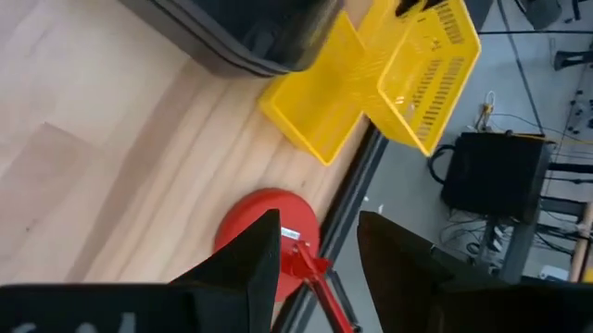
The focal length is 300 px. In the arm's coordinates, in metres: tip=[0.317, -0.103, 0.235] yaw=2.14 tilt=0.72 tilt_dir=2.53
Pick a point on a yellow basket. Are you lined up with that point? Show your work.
Yellow basket: at (426, 72)
Going straight down, the gripper lands at: (153, 167)
Gap right in the picture ≈ 0.299 m
Gap up in the picture ≈ 0.111 m
Picture right, in the arm's axes = (cos(yaw), sin(yaw)) = (cos(2.14), sin(2.14)) = (-0.539, 0.842)
Picture up, in the arm's axes = (-sin(yaw), cos(yaw)) = (-0.842, -0.539)
Move = gap right · picture right + gap up · picture up = 0.299 · (-0.539, 0.842) + 0.111 · (-0.842, -0.539) = (-0.255, 0.192) m
Goal = tip + move = (0.317, -0.103) + (-0.255, 0.192) = (0.062, 0.089) m
Length of the move = √((-0.255)² + 0.192²) = 0.319 m
Lined up (within 0.02 m)? 0.319 ≥ 0.02, so no
